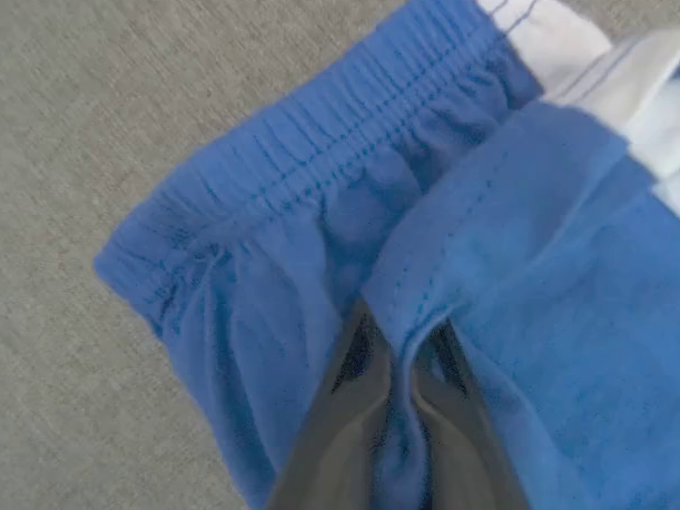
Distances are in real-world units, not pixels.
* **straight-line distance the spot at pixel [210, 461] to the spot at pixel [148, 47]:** 4 inches.
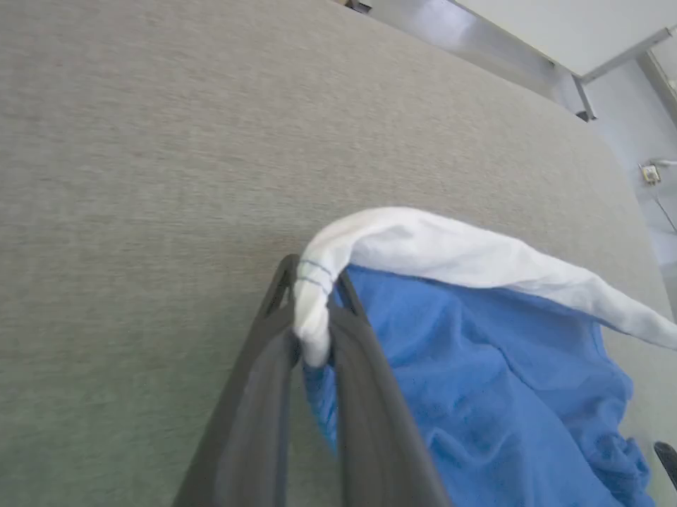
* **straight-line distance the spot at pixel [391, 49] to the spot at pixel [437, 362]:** 9 inches.
